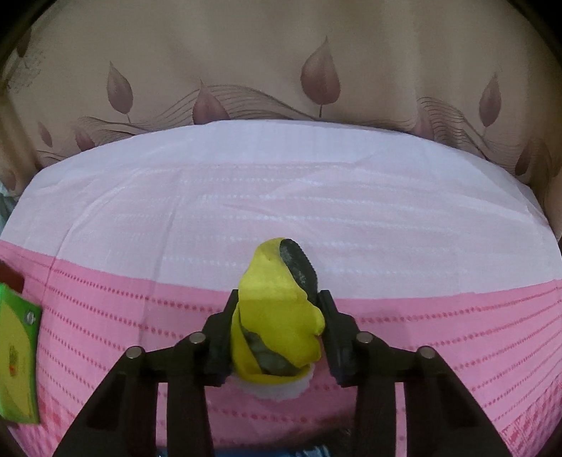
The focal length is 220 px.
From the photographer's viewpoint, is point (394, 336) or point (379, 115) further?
point (379, 115)

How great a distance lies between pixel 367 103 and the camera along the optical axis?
22.2 cm

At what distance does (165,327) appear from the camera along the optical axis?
0.121m

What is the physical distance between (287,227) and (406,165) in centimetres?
15.8

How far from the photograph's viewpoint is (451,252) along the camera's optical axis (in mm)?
148

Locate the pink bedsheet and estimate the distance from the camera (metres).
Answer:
(282, 198), 0.183 metres

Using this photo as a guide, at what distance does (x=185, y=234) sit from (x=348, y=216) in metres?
0.132

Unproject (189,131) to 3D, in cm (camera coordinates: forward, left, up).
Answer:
(26.1, 12.3, 13.4)

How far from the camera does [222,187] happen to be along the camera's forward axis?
19.3 centimetres

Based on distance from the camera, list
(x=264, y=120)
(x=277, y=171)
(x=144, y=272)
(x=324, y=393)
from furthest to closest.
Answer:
(x=264, y=120)
(x=277, y=171)
(x=144, y=272)
(x=324, y=393)

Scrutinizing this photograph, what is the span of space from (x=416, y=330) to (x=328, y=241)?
0.300ft

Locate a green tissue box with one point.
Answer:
[15,361]

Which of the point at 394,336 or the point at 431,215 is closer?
the point at 394,336

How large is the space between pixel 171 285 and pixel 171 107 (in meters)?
0.247

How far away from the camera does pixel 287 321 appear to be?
0.276 feet

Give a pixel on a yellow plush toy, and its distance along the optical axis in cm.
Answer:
[279, 315], 8.5 cm

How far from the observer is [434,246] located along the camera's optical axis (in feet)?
0.499

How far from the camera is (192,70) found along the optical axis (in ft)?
0.662

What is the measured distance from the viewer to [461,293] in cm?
12.7

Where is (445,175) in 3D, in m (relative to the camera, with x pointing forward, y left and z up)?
(0.206, -0.196, 0.066)
